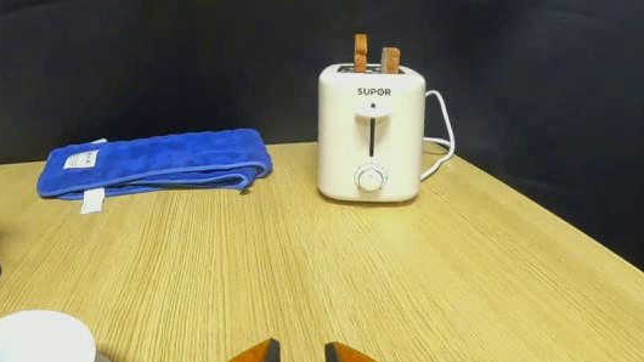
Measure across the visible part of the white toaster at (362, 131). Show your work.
True size: about 12.1 cm
Edges: (319, 131), (423, 133)
Size in the image = sqrt((423 - 319)^2 + (133 - 131)^2) = 104 px
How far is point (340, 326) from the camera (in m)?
0.250
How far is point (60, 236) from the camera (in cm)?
38.1
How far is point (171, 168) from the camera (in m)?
0.530
